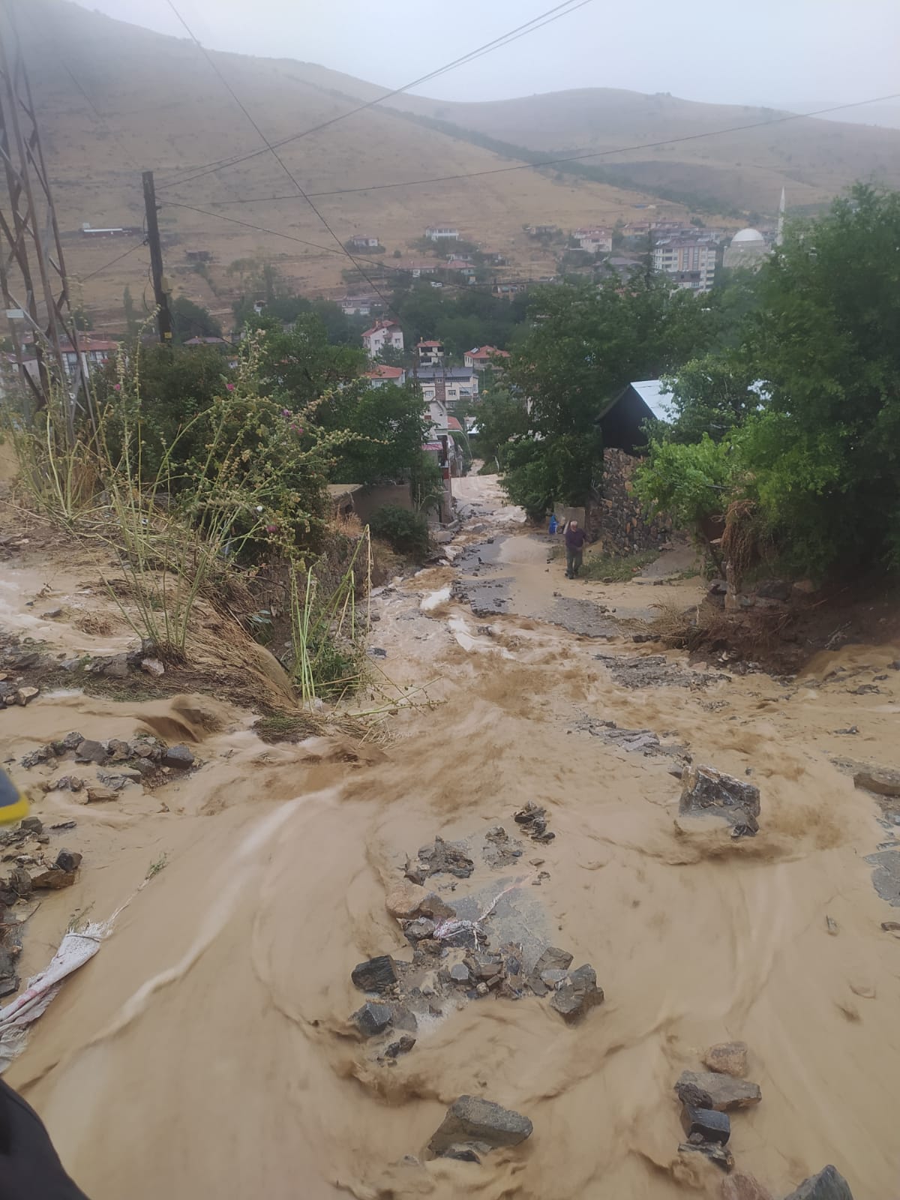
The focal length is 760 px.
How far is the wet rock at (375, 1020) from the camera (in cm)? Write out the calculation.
Endpoints: (351, 1019), (393, 1019)
Real size ≈ 14.3 cm
Apparent size = 393 − 351 = 42 px
Depth = focal length × real size ÷ apparent size = 760 × 14.3 ÷ 42 = 258.8 cm
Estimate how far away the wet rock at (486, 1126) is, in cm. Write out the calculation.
Endpoints: (426, 1146), (533, 1127)
Real size ≈ 31.5 cm
Apparent size = √((533 − 426)² + (1146 − 1127)²) = 109 px
Depth = focal length × real size ÷ apparent size = 760 × 31.5 ÷ 109 = 219.6 cm
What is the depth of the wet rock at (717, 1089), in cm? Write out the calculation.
Endpoints: (674, 1085), (761, 1098)
Real size ≈ 27.2 cm
Apparent size = √((761 − 674)² + (1098 − 1085)²) = 88 px
Depth = focal length × real size ÷ apparent size = 760 × 27.2 ÷ 88 = 234.9 cm
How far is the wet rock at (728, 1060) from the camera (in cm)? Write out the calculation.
Endpoints: (702, 1060), (748, 1060)
Real size ≈ 15.0 cm
Apparent size = 748 − 702 = 46 px
Depth = focal length × real size ÷ apparent size = 760 × 15.0 ÷ 46 = 247.8 cm
